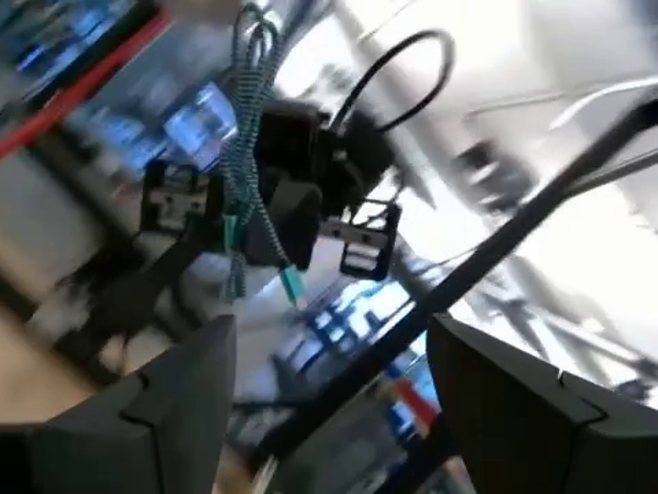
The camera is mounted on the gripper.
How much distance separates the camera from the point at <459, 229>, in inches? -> 162.0 in
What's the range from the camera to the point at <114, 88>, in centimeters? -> 95.3 cm
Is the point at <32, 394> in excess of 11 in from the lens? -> yes
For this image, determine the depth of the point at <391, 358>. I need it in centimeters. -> 78.3 cm
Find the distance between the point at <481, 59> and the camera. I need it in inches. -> 111.2 in
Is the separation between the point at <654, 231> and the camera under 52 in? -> no
